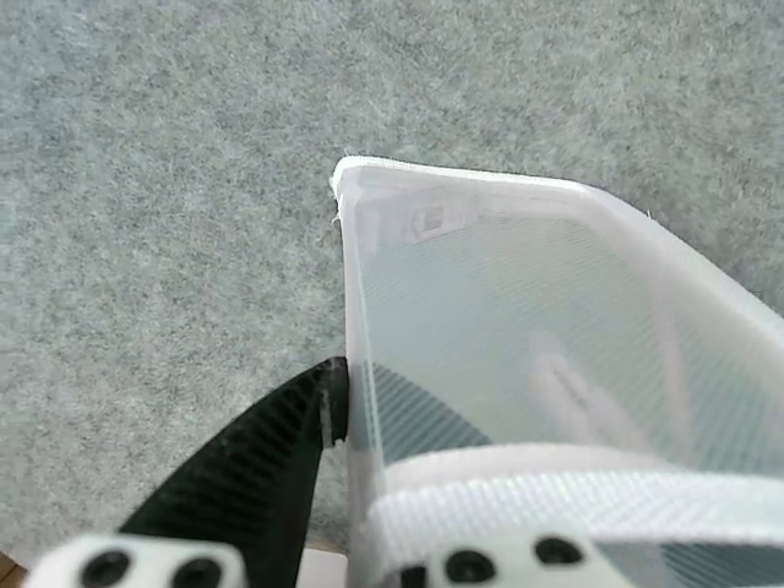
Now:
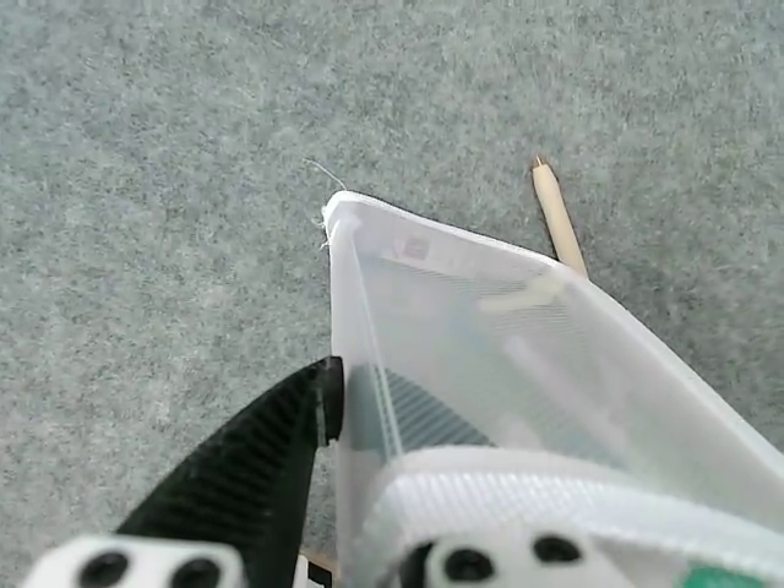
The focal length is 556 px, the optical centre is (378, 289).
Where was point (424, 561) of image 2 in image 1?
on the gripper
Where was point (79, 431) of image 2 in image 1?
[159, 410]
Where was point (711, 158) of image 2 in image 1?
out of view
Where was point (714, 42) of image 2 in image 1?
out of view
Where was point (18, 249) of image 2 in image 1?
[135, 226]
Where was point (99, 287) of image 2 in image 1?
[205, 273]
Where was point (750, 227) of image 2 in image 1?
out of view
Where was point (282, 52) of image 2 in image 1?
[414, 73]
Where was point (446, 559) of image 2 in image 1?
on the gripper
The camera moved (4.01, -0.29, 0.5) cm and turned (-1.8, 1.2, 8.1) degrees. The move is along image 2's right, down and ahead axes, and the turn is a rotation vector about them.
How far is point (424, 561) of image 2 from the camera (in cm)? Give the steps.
Match in image 1: it moves with the camera, so can't triangulate
Estimated depth: about 7.6 cm
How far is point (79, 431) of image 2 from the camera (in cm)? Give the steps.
Match in image 1: (159, 410)
Lens distortion: small
Corrected for the turn = (159, 410) rotated by (1.8, -1.2, -8.1) degrees = (165, 423)
Disparity in x = 165 - 79 = 86 px
Pixels from centre = 165 - 378 = -213 px
Depth = (focal length * move right - pixels from centre * move ahead) / disparity = (556 * 4.01 - (-213) * 0.5) / 86 = (2229.56 - (-106.5)) / 86 = 2336.06 / 86 = 27.2 cm
